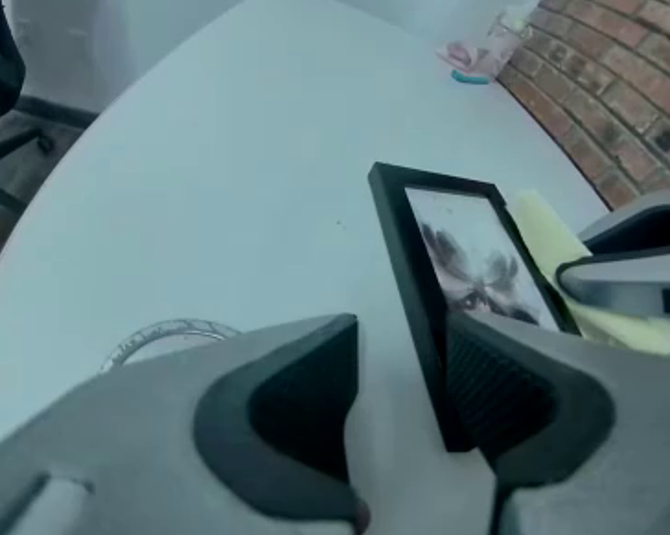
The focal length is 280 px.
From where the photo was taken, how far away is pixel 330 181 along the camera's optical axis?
0.16 m

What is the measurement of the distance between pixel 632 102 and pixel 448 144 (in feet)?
1.30

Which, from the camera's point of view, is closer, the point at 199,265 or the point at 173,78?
the point at 199,265

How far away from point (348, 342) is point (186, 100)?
16.9cm

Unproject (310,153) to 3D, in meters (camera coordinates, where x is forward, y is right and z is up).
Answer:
(0.163, -0.017, 0.069)

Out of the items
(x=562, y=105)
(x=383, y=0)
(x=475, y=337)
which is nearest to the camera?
(x=475, y=337)

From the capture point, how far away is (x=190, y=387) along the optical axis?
60mm

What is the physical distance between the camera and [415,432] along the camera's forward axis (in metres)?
0.10

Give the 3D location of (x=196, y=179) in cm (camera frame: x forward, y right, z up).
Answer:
(13.0, -6.9, 3.9)

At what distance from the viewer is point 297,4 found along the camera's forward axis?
0.33 metres

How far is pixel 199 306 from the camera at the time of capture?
4.21 inches

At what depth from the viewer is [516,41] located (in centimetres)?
38.2

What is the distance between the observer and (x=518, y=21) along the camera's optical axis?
34.5cm

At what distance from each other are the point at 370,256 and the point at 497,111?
16.60 inches

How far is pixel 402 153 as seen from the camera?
0.636 feet

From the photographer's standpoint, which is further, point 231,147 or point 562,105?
point 562,105

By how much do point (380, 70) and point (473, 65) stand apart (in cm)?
36.4

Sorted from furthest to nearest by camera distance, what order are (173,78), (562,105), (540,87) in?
(540,87)
(562,105)
(173,78)

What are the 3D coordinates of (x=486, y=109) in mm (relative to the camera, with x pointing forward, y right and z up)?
(343, 236, 243)

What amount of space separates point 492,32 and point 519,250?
59.2 cm

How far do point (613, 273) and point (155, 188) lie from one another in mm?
231

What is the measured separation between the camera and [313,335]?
0.09 metres

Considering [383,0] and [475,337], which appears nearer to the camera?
[475,337]
